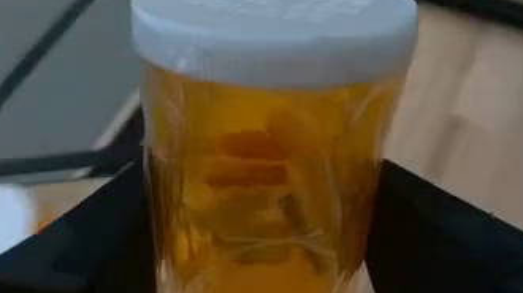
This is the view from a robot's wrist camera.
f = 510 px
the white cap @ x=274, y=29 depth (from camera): 69 millimetres
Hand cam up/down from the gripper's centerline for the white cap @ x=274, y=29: up
